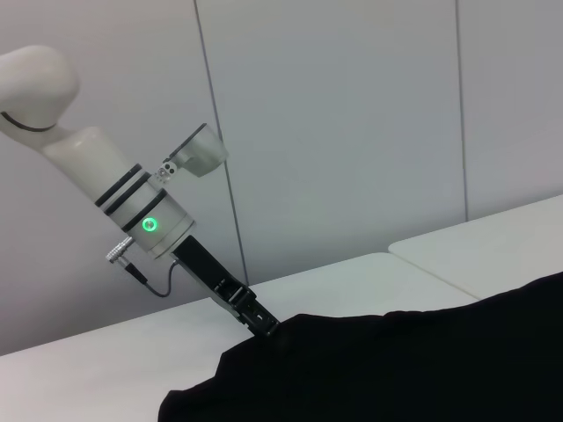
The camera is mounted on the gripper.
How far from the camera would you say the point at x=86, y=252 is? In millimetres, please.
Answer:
777 millimetres.
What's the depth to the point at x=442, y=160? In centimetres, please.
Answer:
87.6 centimetres.
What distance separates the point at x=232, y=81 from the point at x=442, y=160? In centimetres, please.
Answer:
36.6 centimetres.
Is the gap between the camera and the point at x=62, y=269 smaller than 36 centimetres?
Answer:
Nope.
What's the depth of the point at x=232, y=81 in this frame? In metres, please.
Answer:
0.762 metres.
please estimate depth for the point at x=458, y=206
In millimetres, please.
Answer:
907 millimetres.
